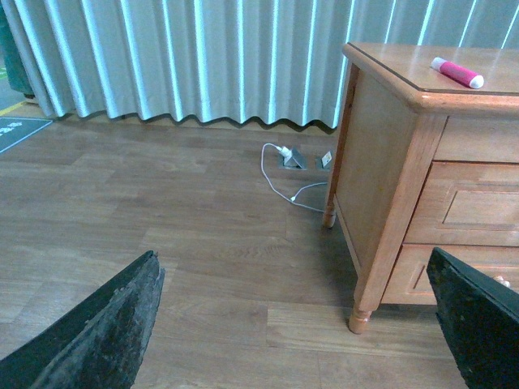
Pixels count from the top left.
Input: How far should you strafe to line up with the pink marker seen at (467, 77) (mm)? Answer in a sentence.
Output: The TCP must translate sideways to align with the pink marker seen at (467, 77), by 255 mm right.
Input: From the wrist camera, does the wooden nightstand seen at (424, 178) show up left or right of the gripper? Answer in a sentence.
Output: The side of the gripper that the wooden nightstand seen at (424, 178) is on is the right.
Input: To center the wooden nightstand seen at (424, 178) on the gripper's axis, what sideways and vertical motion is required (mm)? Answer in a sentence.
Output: The in-plane displacement from the gripper axis to the wooden nightstand seen at (424, 178) amounts to 225 mm right and 136 mm down.
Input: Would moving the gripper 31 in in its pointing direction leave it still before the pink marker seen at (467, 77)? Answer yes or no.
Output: No.
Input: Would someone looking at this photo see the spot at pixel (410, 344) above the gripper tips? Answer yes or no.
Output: No.
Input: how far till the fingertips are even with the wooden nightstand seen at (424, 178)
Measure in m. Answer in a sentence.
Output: Along the tool axis, the wooden nightstand seen at (424, 178) sits beyond the tool tip by 0.330 m.
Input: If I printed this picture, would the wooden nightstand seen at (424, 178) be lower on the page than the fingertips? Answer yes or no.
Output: No.
